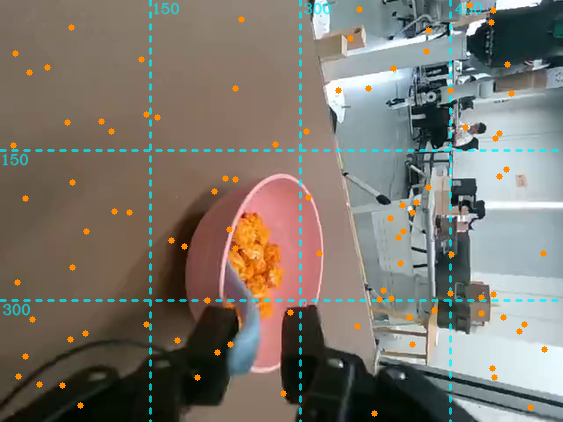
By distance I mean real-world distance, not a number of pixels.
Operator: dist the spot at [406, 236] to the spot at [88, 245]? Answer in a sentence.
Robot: The spot at [406, 236] and the spot at [88, 245] sit about 98 inches from each other.
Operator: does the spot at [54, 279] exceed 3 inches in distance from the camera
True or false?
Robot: True.
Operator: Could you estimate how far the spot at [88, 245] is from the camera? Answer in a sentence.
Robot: The distance from the camera to the spot at [88, 245] is 7 inches.
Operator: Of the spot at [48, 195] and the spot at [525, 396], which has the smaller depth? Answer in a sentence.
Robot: Of the spot at [48, 195] and the spot at [525, 396], the shallower in depth is the spot at [48, 195].
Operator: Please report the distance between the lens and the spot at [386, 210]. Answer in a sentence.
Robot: The photo places the spot at [386, 210] at a depth of 93 inches.
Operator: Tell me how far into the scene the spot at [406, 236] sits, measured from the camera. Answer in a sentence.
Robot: The z-distance from the camera to the spot at [406, 236] is 96 inches.
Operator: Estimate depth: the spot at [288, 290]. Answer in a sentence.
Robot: The depth at the spot at [288, 290] is 12 inches.
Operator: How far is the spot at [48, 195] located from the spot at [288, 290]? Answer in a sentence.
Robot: The spot at [48, 195] and the spot at [288, 290] are 8 inches apart.
